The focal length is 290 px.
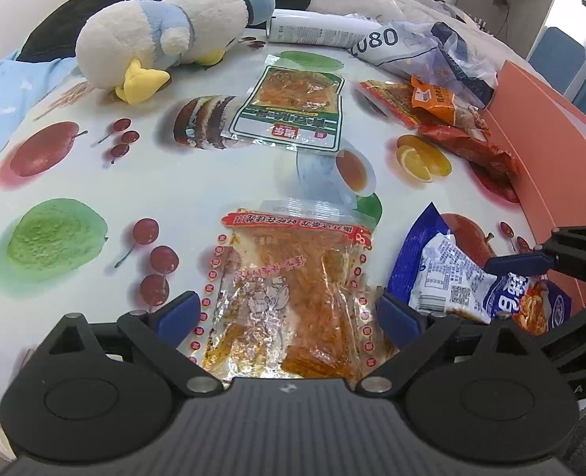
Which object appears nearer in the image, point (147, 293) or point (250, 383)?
point (250, 383)

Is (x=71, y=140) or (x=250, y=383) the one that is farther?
(x=71, y=140)

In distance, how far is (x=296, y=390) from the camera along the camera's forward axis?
0.197ft

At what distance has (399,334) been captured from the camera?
11.4 centimetres

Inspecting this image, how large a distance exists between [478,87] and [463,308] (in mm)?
351

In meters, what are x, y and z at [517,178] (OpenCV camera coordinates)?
(0.268, -0.068, 0.272)

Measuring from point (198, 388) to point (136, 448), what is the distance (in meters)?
0.022

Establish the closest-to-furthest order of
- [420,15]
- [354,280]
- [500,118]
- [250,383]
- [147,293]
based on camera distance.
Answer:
1. [250,383]
2. [147,293]
3. [354,280]
4. [500,118]
5. [420,15]

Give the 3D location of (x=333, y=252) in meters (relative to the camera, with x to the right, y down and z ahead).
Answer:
(0.024, 0.009, 0.178)

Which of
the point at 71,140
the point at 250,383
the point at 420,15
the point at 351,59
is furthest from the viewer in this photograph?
the point at 420,15

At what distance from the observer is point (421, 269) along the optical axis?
175 millimetres

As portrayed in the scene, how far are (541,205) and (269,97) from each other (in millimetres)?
312

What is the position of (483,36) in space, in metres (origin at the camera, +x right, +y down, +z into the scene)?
(0.660, -0.688, 0.677)

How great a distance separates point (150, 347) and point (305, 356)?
91 millimetres

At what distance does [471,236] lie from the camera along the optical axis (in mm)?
221

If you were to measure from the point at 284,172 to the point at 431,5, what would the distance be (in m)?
1.193

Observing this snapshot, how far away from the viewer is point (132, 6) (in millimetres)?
187

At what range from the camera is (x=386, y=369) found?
65mm

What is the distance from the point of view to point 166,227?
0.178 metres

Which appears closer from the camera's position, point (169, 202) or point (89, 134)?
point (169, 202)

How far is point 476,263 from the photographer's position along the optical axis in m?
0.205

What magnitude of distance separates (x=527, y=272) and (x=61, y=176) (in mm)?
373

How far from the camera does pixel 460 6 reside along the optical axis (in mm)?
1250
